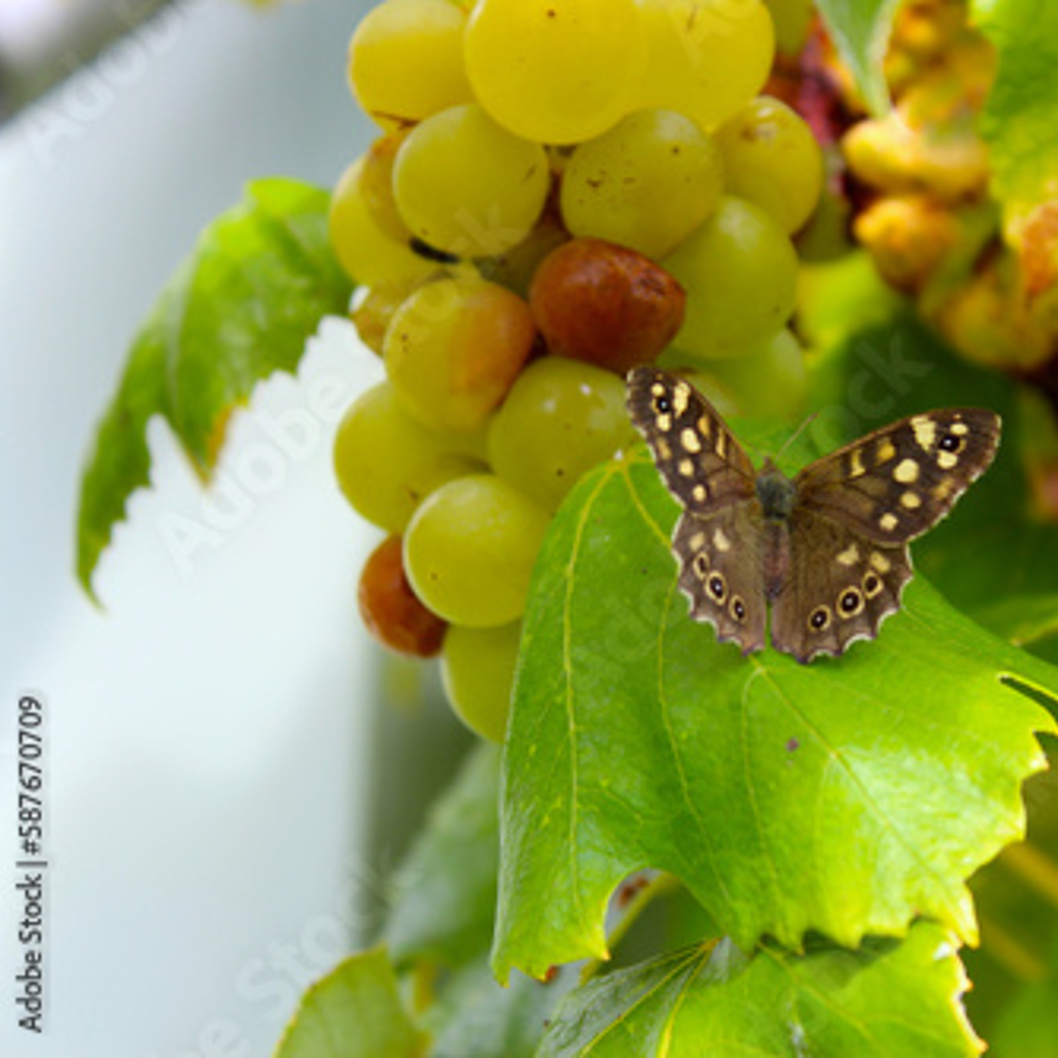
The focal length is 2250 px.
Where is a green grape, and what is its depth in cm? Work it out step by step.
Position in the image: (644, 182)
Edge pixels: (562, 213), (717, 156)
Apparent size = √((717 - 562)² + (213 - 156)²) = 165 px
Actual size ≈ 2.0 cm
Distance = focal length · actual size / apparent size = 2250 · 2.0 / 165 = 27.3 cm
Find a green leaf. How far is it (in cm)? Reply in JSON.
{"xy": [749, 749], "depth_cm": 24.5}
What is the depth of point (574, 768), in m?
0.25
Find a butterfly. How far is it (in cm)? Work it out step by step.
Position in the image: (803, 517)
Edge pixels: (682, 514), (942, 517)
Apparent size = √((942 - 682)² + (517 - 514)²) = 260 px
Actual size ≈ 2.8 cm
Distance = focal length · actual size / apparent size = 2250 · 2.8 / 260 = 24.2 cm
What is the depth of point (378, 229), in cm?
28.9
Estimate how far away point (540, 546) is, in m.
0.27
